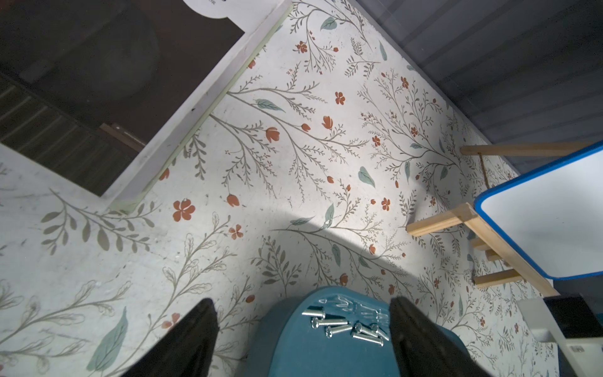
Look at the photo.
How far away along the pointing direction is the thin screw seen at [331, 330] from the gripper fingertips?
Still 0.063 metres.

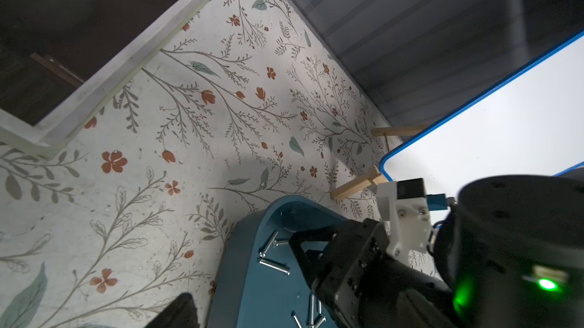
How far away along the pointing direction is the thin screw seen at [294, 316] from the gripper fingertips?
Still 0.099 metres.

